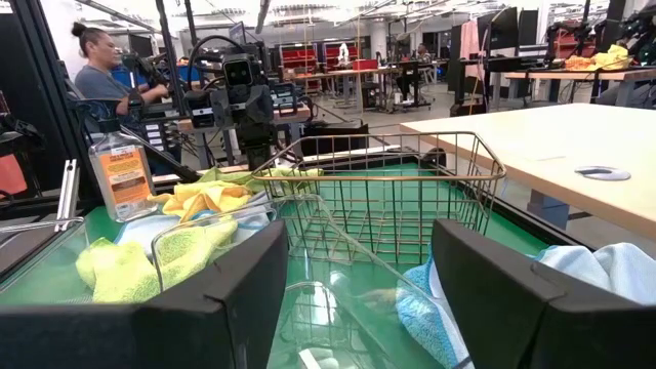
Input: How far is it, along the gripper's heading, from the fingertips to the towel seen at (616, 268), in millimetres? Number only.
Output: 161
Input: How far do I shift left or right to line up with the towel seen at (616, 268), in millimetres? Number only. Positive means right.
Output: +253
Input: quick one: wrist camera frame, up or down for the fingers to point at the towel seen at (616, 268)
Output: down
